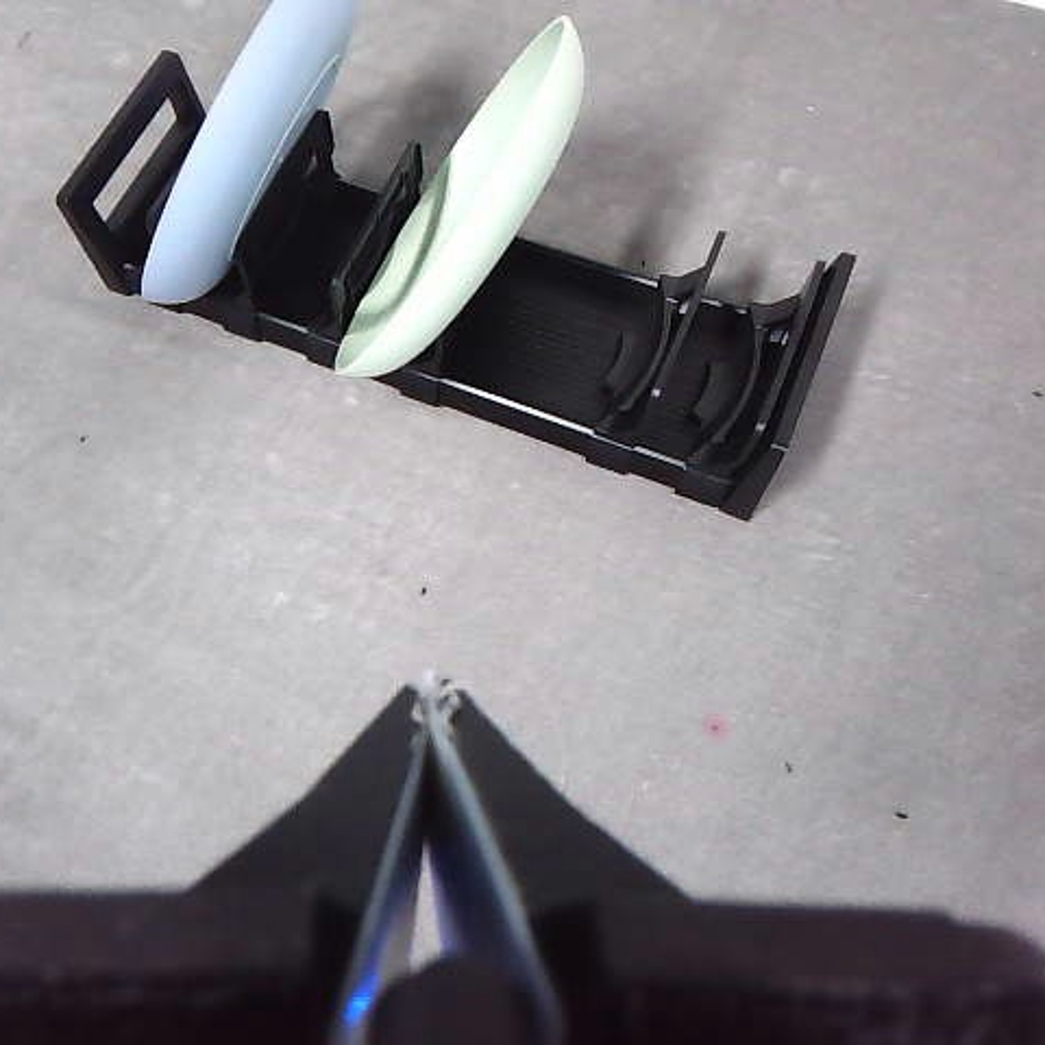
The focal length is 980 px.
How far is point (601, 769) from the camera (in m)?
0.475
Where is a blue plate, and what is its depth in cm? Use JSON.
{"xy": [238, 153], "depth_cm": 43.4}
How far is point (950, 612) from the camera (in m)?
0.494
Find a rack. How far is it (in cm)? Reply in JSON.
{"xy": [597, 327], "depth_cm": 56.1}
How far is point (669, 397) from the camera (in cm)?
53.9
